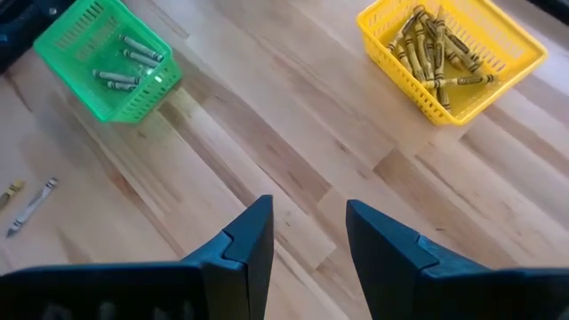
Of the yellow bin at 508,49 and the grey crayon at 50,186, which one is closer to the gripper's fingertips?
yellow bin
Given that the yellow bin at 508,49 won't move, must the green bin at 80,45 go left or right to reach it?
right
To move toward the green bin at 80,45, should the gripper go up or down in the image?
up
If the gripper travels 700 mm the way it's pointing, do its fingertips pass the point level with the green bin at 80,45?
yes
